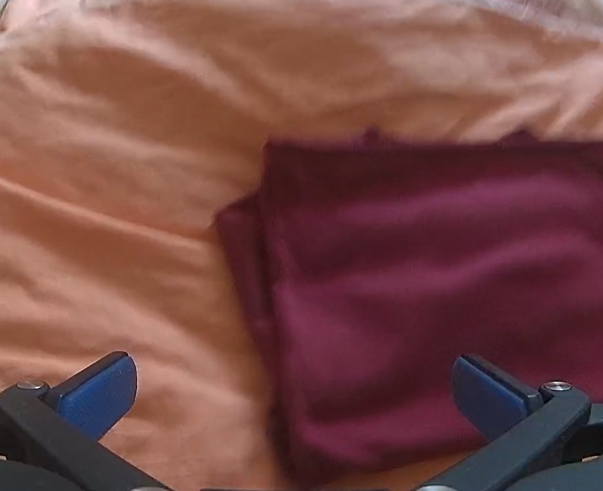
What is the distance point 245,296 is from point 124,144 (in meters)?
0.163

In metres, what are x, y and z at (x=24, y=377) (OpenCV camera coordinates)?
(-0.182, 0.087, 0.279)

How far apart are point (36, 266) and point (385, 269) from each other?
0.849 feet

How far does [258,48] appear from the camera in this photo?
421 mm

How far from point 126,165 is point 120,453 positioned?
220 mm

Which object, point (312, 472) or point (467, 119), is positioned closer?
point (312, 472)

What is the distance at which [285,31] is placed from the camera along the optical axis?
42.5cm

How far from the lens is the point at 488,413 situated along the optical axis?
11.7 cm

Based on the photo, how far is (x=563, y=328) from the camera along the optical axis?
0.353m

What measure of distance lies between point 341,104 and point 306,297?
0.576 feet

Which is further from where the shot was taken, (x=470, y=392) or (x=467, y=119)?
(x=467, y=119)

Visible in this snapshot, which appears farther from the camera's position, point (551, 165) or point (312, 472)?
point (551, 165)

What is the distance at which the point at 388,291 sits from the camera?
35.6 centimetres

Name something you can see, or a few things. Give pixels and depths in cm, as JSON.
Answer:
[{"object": "dark red garment", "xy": [459, 287], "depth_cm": 36.1}, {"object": "orange bed cover", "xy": [40, 194], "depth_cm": 34.3}]

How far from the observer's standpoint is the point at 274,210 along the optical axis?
37.9 centimetres

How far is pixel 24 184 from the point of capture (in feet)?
1.126

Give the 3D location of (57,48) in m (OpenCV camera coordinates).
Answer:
(-0.232, -0.187, 0.400)

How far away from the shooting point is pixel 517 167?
0.427 meters
